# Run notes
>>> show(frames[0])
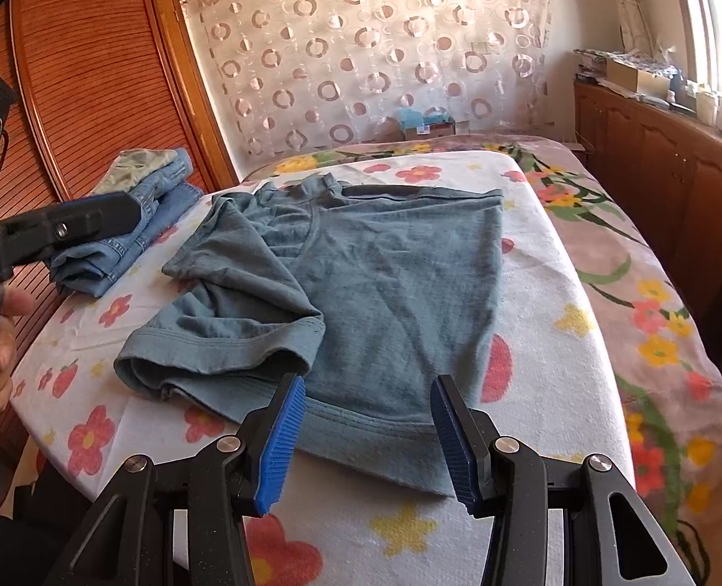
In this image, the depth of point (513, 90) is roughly 61.3 inches.
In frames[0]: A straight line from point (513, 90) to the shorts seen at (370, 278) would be 78.7 inches long.
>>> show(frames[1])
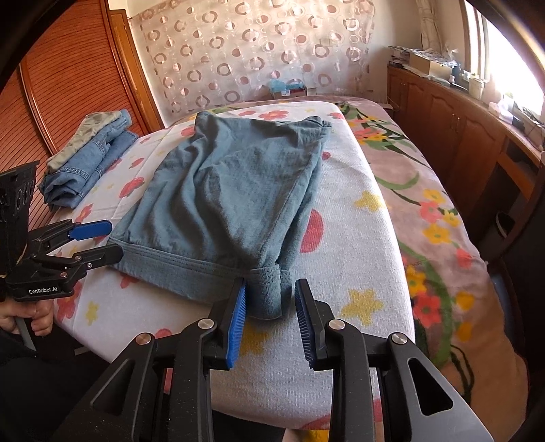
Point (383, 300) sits 4.9 inches from the camera.
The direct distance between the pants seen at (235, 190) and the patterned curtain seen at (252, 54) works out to 79.3 inches.
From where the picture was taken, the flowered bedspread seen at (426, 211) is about 17.1 inches away.
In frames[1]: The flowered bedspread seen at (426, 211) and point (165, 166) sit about 22.3 inches from each other.
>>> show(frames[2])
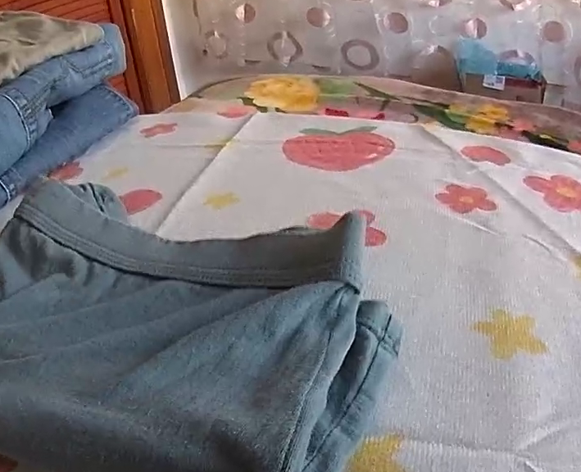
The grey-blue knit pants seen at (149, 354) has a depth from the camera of 7.4 inches.
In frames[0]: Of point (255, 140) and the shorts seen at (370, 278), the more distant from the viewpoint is point (255, 140).
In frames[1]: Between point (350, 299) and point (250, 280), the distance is 2.7 inches.
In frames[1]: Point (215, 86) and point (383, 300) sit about 88.0 inches from each other.
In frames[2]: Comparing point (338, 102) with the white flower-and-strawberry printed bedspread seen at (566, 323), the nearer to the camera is the white flower-and-strawberry printed bedspread seen at (566, 323).
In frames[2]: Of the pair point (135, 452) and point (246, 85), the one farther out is point (246, 85).
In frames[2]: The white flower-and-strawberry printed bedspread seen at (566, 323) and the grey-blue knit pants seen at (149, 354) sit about 7.4 inches from each other.
